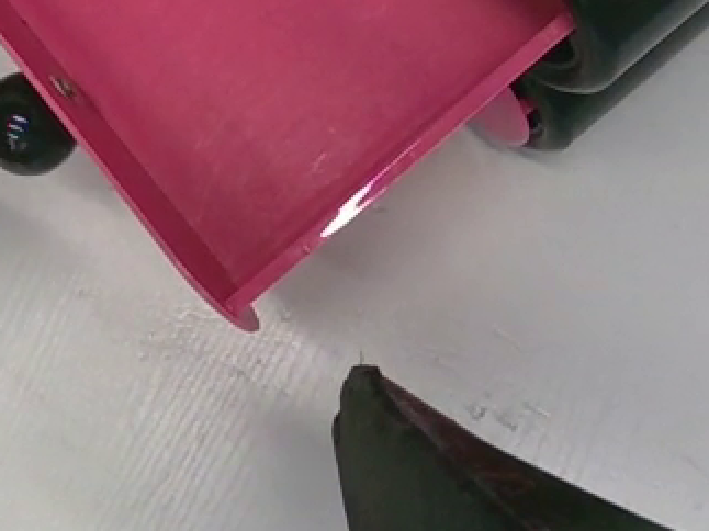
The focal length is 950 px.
distance from camera to the spot at (x=7, y=264)? [inches] Format: JSON
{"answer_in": 13.4}
Find the distance between the spot at (x=484, y=249) and the camera. [inches] Format: JSON
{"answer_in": 13.3}
distance from camera to the spot at (x=51, y=486)? [inches] Format: JSON
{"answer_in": 12.9}
Of the two, the spot at (x=345, y=27) and the spot at (x=1, y=323), which is closest to the camera? Format: JSON
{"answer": "spot at (x=345, y=27)"}
